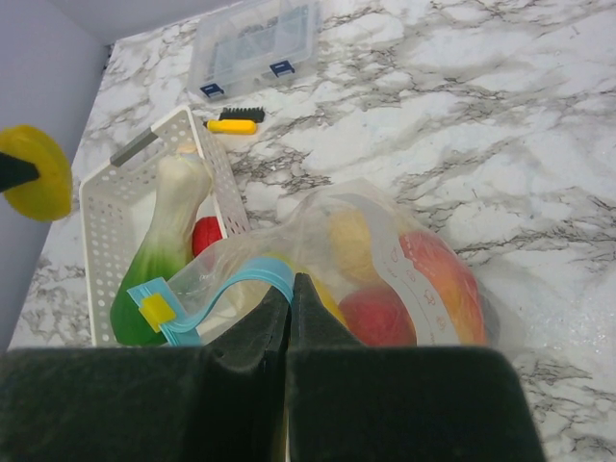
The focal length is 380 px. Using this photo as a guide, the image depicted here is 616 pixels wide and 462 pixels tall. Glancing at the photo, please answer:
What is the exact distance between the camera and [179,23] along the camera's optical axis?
2.292ft

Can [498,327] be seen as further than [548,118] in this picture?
No

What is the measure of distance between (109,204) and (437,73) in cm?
48.9

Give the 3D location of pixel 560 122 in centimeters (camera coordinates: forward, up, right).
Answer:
(36.6, 10.8, 24.5)

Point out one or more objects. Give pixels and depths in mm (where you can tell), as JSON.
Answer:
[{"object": "small yellow-and-black brush", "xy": [234, 121], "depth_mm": 536}, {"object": "clear zip-top bag", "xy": [385, 260]}]

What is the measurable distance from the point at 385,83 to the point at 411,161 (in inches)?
4.56

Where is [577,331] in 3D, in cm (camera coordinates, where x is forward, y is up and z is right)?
(31.3, -8.3, 22.4)

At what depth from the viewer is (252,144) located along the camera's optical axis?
0.53 metres

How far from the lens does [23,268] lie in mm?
693

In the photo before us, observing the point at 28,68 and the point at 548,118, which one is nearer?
the point at 548,118

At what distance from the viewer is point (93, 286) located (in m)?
0.47

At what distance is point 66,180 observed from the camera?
34.7 centimetres

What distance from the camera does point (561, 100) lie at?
1.220 feet

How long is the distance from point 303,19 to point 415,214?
313 millimetres

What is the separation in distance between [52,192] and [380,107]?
0.36 meters

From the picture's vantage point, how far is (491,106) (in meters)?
0.40

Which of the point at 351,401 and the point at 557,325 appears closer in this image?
the point at 351,401

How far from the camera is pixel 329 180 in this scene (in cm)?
46.0
